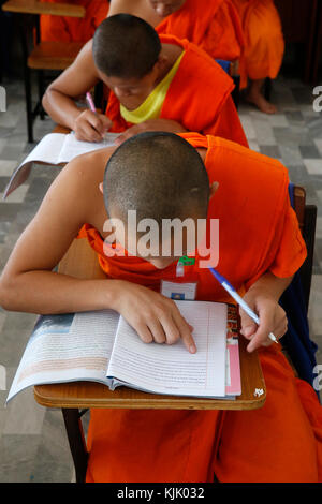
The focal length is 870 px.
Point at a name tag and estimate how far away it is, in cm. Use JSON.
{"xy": [178, 291], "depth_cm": 161.1}
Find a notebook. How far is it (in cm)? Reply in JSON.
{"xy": [131, 355], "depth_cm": 139.4}
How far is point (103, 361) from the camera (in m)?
1.39
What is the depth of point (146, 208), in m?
1.33
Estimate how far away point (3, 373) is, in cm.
215.6
